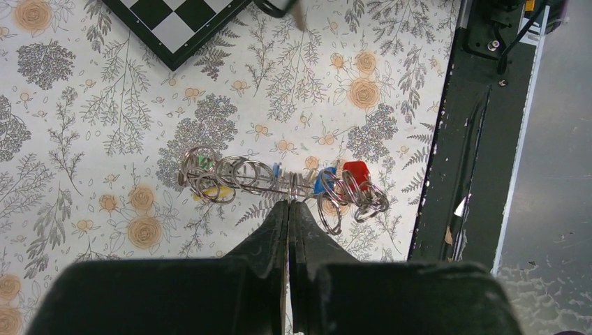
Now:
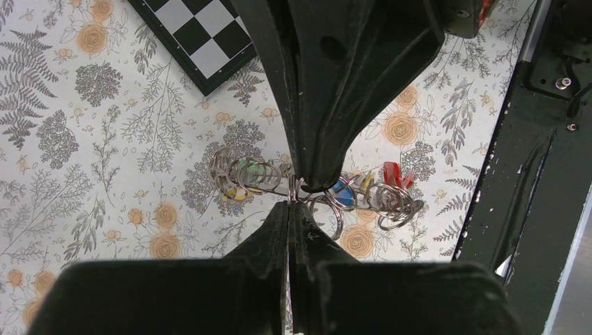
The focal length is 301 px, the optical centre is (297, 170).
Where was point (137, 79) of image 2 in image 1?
[93, 57]
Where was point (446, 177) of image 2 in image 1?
[407, 134]
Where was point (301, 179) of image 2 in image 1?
moved
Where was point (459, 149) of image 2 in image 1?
[415, 108]
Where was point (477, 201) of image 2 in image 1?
[434, 153]
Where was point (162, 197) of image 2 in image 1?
[135, 180]
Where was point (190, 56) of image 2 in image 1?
[152, 31]
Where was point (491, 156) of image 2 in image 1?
[443, 113]
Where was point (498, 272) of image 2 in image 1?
[456, 213]
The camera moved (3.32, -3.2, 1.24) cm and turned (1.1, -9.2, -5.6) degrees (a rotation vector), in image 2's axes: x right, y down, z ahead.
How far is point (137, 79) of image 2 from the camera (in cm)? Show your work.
Same point in image 1: (93, 57)
Lens distortion: small
With the camera's turn undone = (93, 57) rotated by (-1.1, 9.2, 5.6) degrees = (168, 57)
Shift in x = 168 - 137 = 31 px
Pixels from centre = 168 - 297 = -129 px
Depth = (focal length × move right - pixels from centre × move ahead) / shift = (301 × 3.32 - (-129) × 1.24) / 31 = (999.32 - (-159.96)) / 31 = 1159.28 / 31 = 37.4 cm
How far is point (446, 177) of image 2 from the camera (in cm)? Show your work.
Same point in image 1: (407, 134)
Lens distortion: small
With the camera's turn undone = (407, 134) rotated by (-1.1, 9.2, 5.6) degrees = (468, 151)
Shift in y = 151 - 177 = -26 px
Pixels from centre = 151 - 170 = -19 px
Depth = (focal length × move down - pixels from centre × move ahead) / shift = (301 × (-3.2) - (-19) × 1.24) / (-26) = (-963.2 - (-23.56)) / (-26) = -939.64 / (-26) = 36.1 cm
